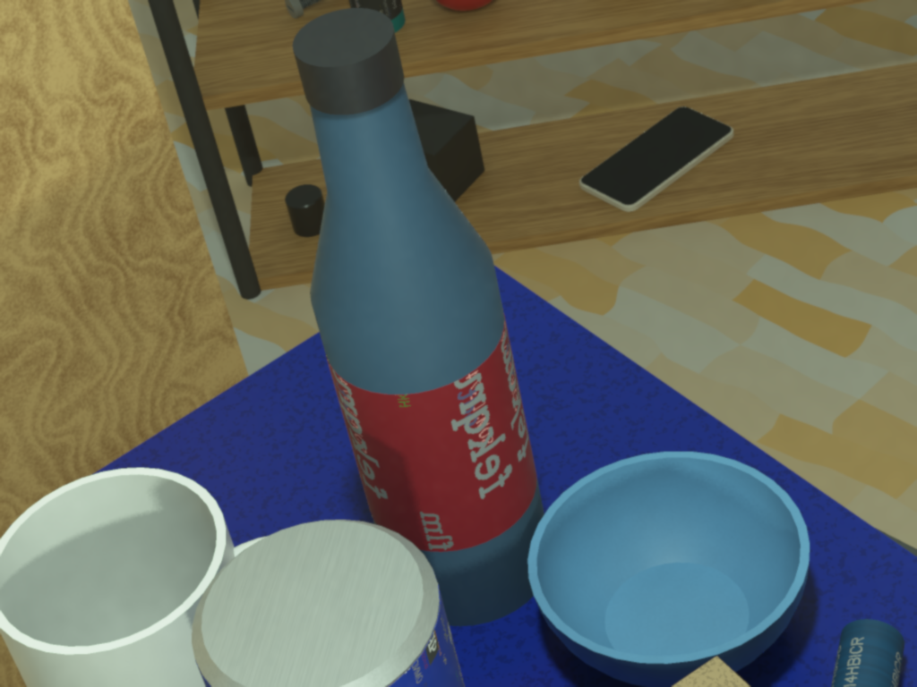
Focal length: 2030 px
Taking depth into account, what's the distance between the bottle at 415,330 and the mug at 111,580? Reply in plain English.
Answer:
The bottle at 415,330 and the mug at 111,580 sit about 16.1 centimetres from each other.
does the camera sit more than 50 centimetres from the bowl at 669,565
True or false?
Answer:
true
what is distance of the mug at 111,580 to the camera
Reply in plain English.
Answer:
From the lens, the mug at 111,580 is about 71.0 centimetres away.
Depth of the spot at pixel 210,632 from the viewer? Reply in plain English.
Answer:
The scene depth at the spot at pixel 210,632 is 59.0 centimetres.
If you measured straight from the spot at pixel 475,250 to the bowl at 669,565 with a ruler, what would you get? Reply in plain English.
Answer:
Measured point to point, the spot at pixel 475,250 and the bowl at 669,565 are 15.2 centimetres apart.
Give the depth of the bottle at 415,330 relative to the camera. Reply in plain English.
Answer:
The z-distance from the camera to the bottle at 415,330 is 62.8 centimetres.
For this image, determine the depth of the spot at pixel 883,72. Reply in plain English.
Answer:
The image puts the spot at pixel 883,72 at a depth of 210.8 centimetres.
